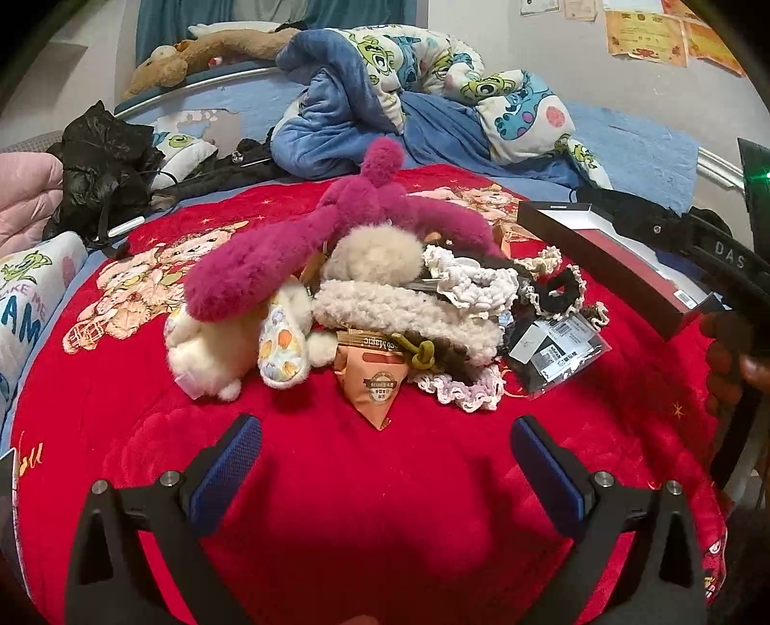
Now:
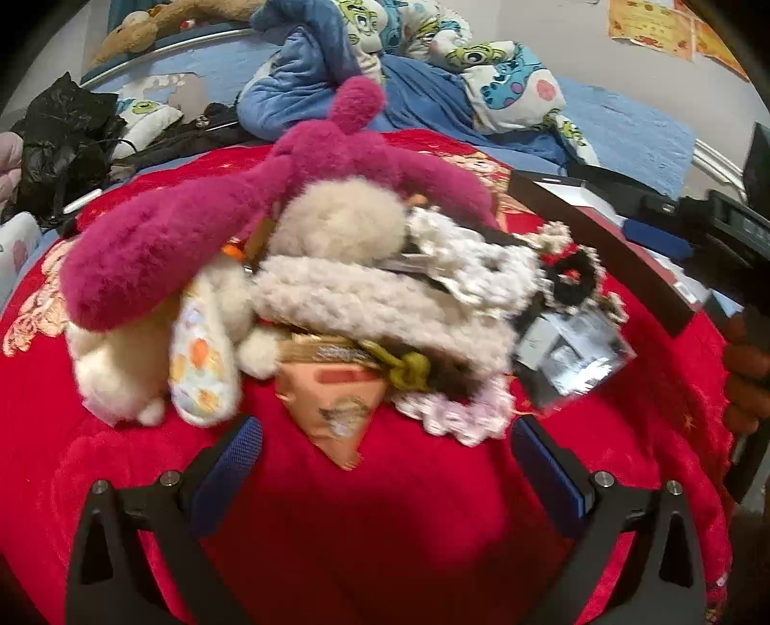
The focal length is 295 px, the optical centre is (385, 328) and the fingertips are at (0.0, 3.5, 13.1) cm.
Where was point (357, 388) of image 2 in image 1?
[389, 367]
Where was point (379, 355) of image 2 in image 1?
[403, 343]
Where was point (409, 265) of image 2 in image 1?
[425, 285]
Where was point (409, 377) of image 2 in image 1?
[423, 358]
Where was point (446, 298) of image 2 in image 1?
[448, 306]
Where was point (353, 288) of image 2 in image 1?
[386, 300]
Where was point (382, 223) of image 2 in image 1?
[406, 257]
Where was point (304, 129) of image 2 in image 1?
[344, 183]
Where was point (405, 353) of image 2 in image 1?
[421, 342]
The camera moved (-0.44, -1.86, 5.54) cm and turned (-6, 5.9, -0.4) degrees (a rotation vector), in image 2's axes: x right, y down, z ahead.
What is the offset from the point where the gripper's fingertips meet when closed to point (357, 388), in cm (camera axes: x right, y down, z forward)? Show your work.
Same point in image 1: (389, 367)
Lens distortion: small
With the camera's turn undone = (389, 367) rotated by (6, -5.9, 0.4) degrees = (358, 336)
Shift in y = 336 - 388 = -52 px
Pixels from centre = 336 - 328 = 8 px
Depth = (focal length × move down - pixels from centre × move ahead) / shift = (295 × (-1.86) - 8 × 5.54) / (-52) = (-548.7 - 44.32) / (-52) = -593.02 / (-52) = 11.4 cm
Right of the camera = (x - centre x) × depth / focal length = (357 - 385) × 11.4 / 295 = -1.1 cm
Down from the camera = (y - centre y) × depth / focal length = (388 - 328) × 11.4 / 295 = 2.3 cm
Offset = (right, down, depth) - fingertips = (-1.1, 2.3, 11.4) - (0.0, 3.5, 13.1) = (-1.1, -1.2, -1.7) cm
Between the fingers? maybe
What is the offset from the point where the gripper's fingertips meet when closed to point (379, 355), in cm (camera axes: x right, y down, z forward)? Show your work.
Same point in image 1: (403, 343)
Lens distortion: small
With the camera's turn undone = (403, 343) rotated by (6, -5.9, 0.4) degrees = (373, 312)
Shift in y = 312 - 355 = -43 px
Pixels from centre = 312 - 328 = -16 px
Depth = (focal length × move down - pixels from centre × move ahead) / shift = (295 × (-1.86) - (-16) × 5.54) / (-43) = (-548.7 - (-88.64)) / (-43) = -460.06 / (-43) = 10.7 cm
Right of the camera = (x - centre x) × depth / focal length = (379 - 385) × 10.7 / 295 = -0.2 cm
Down from the camera = (y - centre y) × depth / focal length = (355 - 328) × 10.7 / 295 = 1.0 cm
Offset = (right, down, depth) - fingertips = (-0.2, 1.0, 10.7) - (0.0, 3.5, 13.1) = (-0.2, -2.5, -2.4) cm
Between the fingers? no
